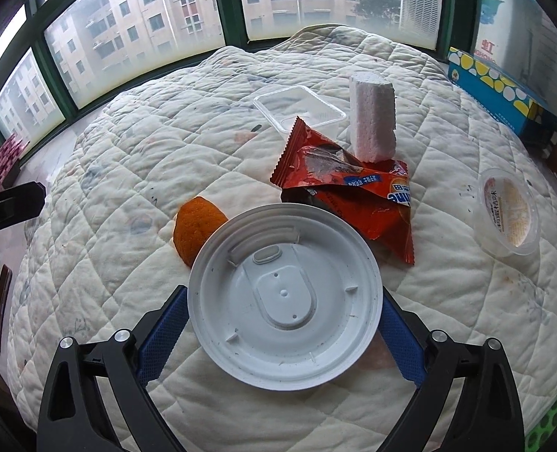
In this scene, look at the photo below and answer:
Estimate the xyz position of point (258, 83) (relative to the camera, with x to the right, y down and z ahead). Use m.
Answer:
(-0.030, -0.210, 0.287)

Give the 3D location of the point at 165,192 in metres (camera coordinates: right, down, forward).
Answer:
(-0.099, -0.029, 0.180)

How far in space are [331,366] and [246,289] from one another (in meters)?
0.06

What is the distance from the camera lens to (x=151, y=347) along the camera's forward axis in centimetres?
6.7

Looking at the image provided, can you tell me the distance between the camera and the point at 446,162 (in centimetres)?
16.4

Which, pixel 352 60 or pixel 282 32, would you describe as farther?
pixel 282 32

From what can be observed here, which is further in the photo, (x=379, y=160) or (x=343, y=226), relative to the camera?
(x=379, y=160)

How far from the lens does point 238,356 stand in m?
0.10

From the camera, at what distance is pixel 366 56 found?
1.093ft

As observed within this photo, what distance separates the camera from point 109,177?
21.1cm

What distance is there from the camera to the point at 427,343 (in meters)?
0.06

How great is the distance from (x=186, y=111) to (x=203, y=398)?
31.8cm

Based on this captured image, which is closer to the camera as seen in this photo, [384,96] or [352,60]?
[384,96]

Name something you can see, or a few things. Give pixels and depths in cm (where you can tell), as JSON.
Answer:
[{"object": "red snack wrapper", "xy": [353, 185], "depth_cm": 11.9}, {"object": "clear plastic tray", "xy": [300, 107]}, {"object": "upright white foam block", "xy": [372, 115], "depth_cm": 12.7}, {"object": "round white lid", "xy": [286, 299], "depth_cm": 11.2}, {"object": "small labelled plastic cup", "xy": [507, 211]}, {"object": "orange peel", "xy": [196, 226], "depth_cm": 12.6}]

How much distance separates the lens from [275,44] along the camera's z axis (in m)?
0.43

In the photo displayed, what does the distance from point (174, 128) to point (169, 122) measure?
0.080ft

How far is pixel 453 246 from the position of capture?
12.2cm

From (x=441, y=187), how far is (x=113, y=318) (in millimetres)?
274
